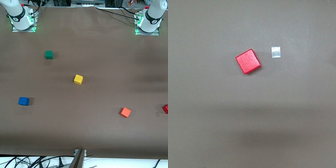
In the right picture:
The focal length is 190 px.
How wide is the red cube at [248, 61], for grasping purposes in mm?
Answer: 50
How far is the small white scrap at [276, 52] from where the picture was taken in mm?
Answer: 531
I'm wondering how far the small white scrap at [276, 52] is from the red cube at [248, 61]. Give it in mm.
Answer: 91
